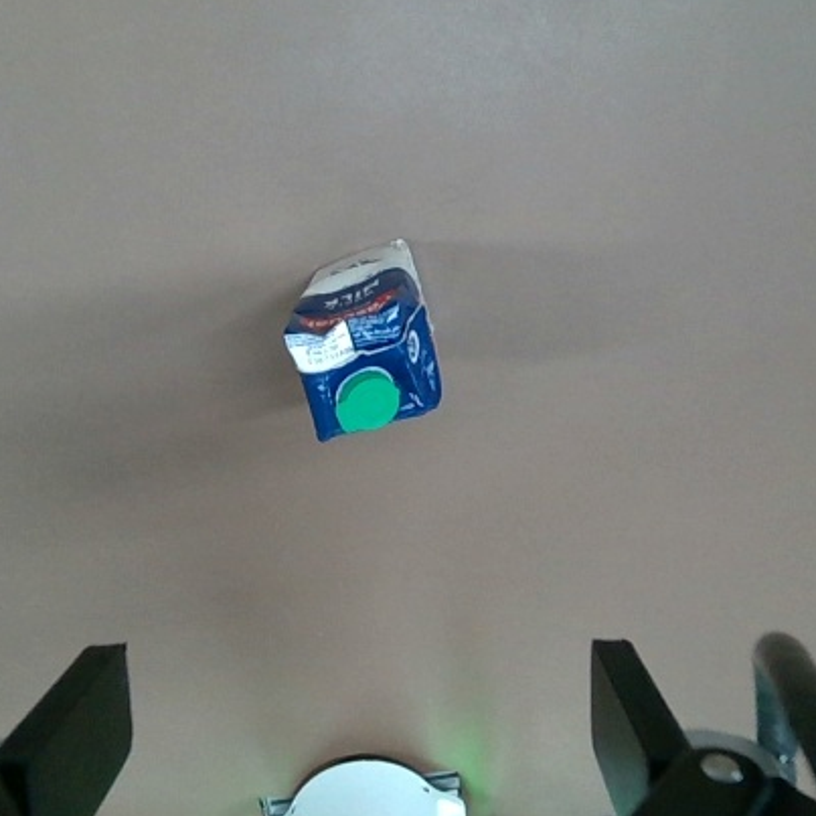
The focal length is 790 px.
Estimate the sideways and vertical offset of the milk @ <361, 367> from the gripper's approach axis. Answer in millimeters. 13 millimeters left and 32 millimeters up
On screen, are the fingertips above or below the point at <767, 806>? above
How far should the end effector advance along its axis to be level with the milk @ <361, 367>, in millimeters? approximately 253 millimeters
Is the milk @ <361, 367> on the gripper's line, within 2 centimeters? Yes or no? no
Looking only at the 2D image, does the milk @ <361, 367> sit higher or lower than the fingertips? higher
